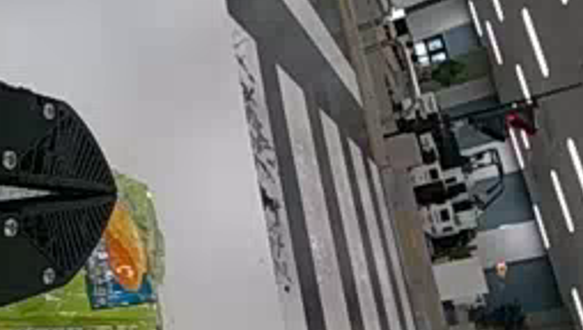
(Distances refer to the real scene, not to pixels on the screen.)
point <386, 184> to point <386, 237> straight line: 1.19 m
shallower of point <17, 83> and point <386, 184>: Point <17, 83>
point <386, 237> range from camera: 5.78 m
camera depth of point <556, 305>: 13.30 m
camera-to-point <294, 294> distance: 2.66 m
farther from camera (point <125, 12> vs point <324, 177>): Point <324, 177>
